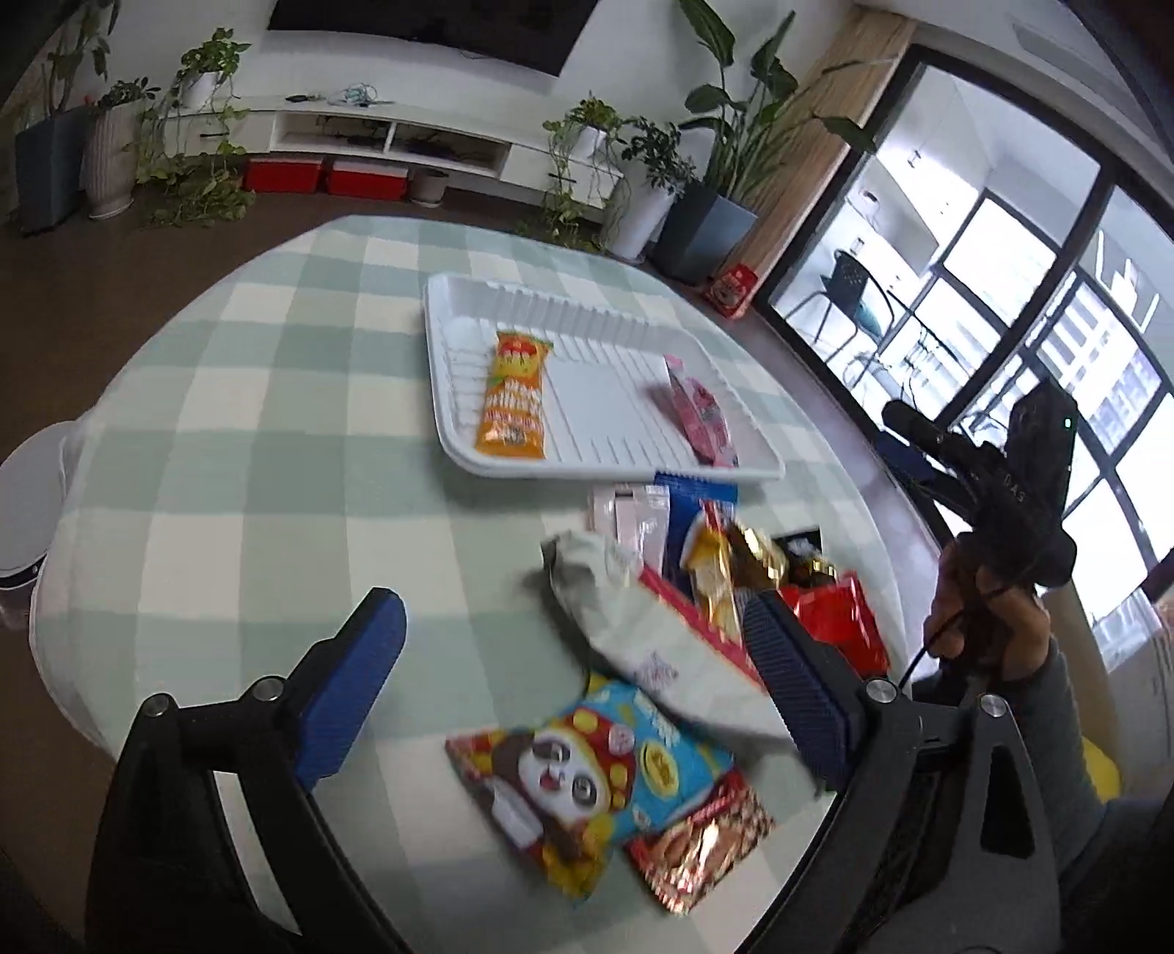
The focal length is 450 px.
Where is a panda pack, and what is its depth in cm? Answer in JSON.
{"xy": [587, 777], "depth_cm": 14.5}
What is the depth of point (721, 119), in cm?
164.8
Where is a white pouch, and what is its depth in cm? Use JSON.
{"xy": [645, 639], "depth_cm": 19.6}
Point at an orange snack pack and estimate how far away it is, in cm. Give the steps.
Location: (512, 403)
Edges: (485, 392), (541, 397)
Span in the image = √((541 − 485)² + (397 − 392)²) = 56 px
Physical span ≈ 3.6 cm
Distance = focal length × physical span ÷ span in the image = 450 × 3.6 ÷ 56 = 28.9 cm
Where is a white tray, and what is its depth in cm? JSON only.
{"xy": [624, 382], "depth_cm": 39.0}
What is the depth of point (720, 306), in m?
2.176
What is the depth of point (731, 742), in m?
0.180
